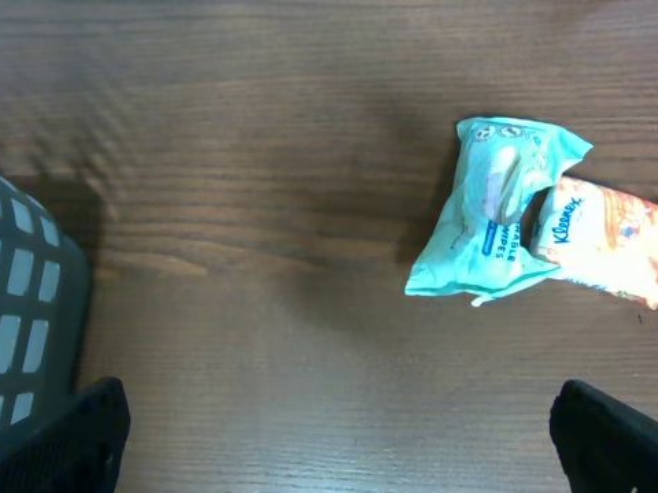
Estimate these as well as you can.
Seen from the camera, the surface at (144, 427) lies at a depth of 26.3cm.
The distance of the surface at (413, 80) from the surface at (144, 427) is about 27.9cm.
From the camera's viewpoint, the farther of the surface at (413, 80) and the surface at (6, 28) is the surface at (6, 28).
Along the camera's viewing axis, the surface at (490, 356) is 25.2cm out.
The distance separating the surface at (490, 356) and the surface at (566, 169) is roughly 12.7cm.
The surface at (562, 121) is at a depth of 28.3cm.
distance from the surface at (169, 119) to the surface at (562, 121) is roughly 26.5cm
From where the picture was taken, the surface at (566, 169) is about 27.5cm away.
